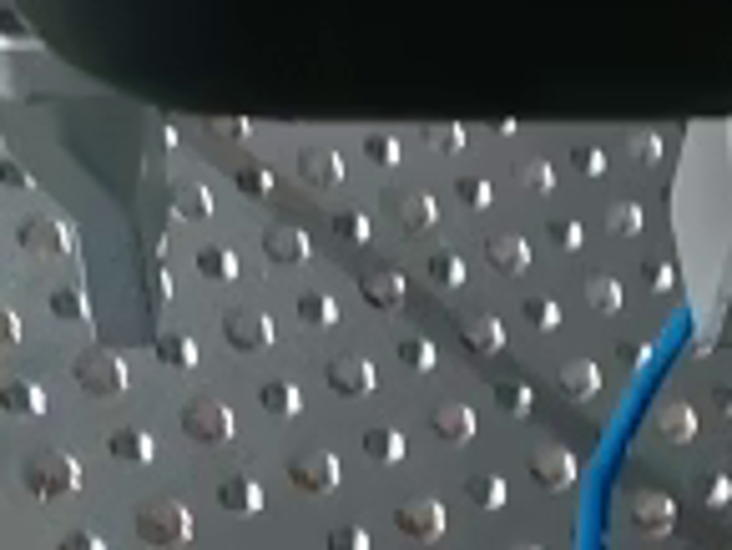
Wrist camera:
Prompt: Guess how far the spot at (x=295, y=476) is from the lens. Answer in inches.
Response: Estimated at 10.3 inches.

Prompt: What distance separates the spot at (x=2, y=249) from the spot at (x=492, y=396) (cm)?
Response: It comes to 9.2 centimetres.

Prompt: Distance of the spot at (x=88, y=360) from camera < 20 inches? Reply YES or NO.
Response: YES

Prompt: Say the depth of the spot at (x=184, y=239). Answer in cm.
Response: It's about 27.7 centimetres away.

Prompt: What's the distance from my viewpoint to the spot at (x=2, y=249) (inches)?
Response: The depth is 10.5 inches.

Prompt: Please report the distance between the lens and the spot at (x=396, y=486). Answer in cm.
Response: Close to 26.6 centimetres.

